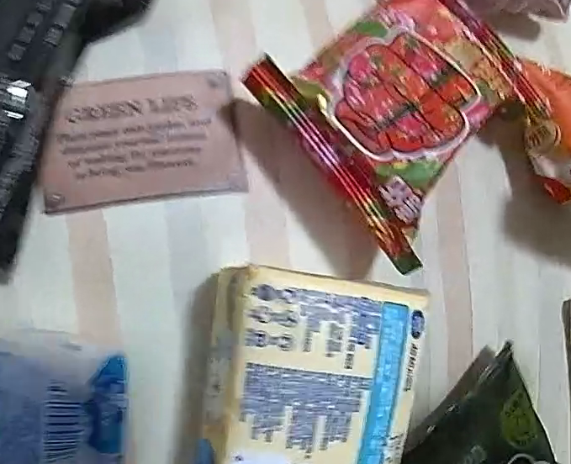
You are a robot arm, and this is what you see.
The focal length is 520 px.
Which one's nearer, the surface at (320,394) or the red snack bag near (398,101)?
Closer: the surface at (320,394)
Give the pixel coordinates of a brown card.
(145,139)
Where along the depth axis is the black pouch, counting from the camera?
It's 170 millimetres away.
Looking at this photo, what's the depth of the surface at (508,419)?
About 197 millimetres from the camera.
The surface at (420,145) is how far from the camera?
I'd estimate 196 millimetres.
